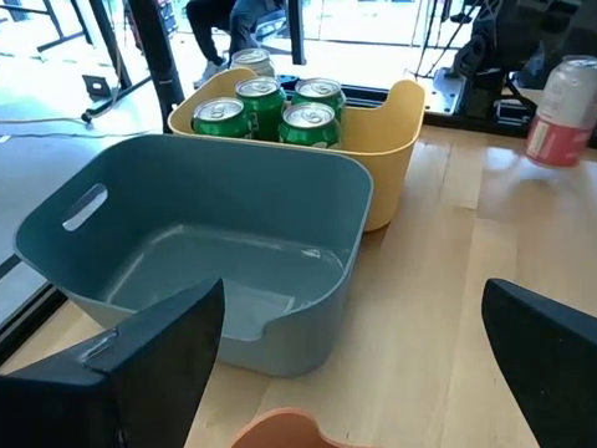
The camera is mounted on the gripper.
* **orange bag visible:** no
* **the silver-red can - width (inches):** 2.5
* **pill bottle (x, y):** not in the image
